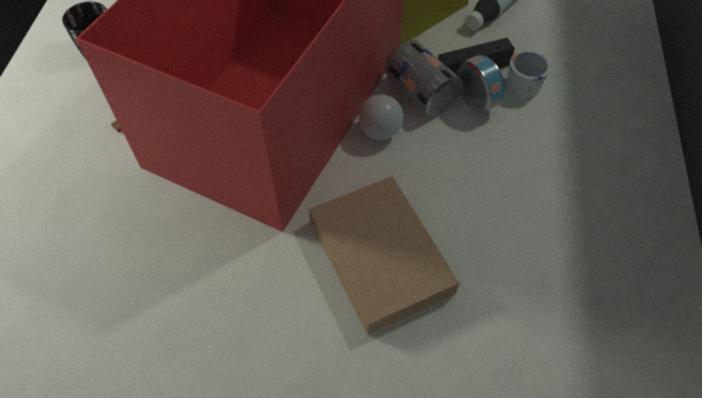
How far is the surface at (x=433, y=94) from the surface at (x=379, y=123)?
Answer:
roughly 0.096 metres
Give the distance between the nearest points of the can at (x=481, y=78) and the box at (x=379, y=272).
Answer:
roughly 0.195 metres
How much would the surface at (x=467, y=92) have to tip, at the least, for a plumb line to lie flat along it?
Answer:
roughly 0 deg
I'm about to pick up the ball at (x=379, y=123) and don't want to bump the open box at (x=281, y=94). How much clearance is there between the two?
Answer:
roughly 0.012 metres
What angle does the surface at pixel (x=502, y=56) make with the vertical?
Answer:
roughly 0 deg
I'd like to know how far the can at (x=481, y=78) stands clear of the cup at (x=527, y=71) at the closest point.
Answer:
roughly 0.039 metres
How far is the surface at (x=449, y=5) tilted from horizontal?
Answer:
roughly 90 deg
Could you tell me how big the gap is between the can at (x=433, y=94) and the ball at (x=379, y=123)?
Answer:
roughly 0.032 metres
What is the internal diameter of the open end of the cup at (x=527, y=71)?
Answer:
roughly 0.054 metres
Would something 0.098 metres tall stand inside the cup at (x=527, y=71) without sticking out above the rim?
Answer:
no
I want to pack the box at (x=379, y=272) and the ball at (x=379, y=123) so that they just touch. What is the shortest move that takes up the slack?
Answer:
roughly 0.076 metres
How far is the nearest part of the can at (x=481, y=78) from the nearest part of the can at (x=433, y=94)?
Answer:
roughly 0.007 metres
